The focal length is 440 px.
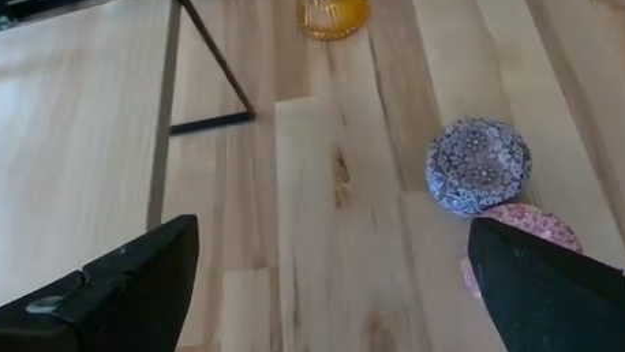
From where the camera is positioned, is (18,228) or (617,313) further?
(18,228)

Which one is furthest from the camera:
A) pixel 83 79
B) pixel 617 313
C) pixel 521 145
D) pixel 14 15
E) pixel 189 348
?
pixel 14 15

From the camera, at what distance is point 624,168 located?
0.978ft

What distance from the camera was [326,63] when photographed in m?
0.390

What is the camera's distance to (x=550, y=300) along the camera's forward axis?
80 millimetres

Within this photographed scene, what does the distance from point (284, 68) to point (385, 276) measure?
20.4 cm

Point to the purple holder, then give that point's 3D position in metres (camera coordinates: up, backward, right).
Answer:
[479, 164], at (0.007, -0.279, 0.104)

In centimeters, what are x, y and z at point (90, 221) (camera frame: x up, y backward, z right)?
(-2.1, -19.7, -10.1)

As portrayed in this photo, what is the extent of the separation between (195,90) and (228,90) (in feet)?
0.111

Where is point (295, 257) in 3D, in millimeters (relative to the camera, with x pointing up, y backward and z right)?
(-59, -322, -13)

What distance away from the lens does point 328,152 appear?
0.352 m

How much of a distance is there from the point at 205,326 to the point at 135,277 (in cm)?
26.1

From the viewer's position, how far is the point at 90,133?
22.0 centimetres

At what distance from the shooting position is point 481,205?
0.891ft

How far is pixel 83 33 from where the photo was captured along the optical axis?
0.832ft

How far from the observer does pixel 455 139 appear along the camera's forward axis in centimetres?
29.0

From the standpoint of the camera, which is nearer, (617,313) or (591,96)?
(617,313)

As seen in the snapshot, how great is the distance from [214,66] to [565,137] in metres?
0.300
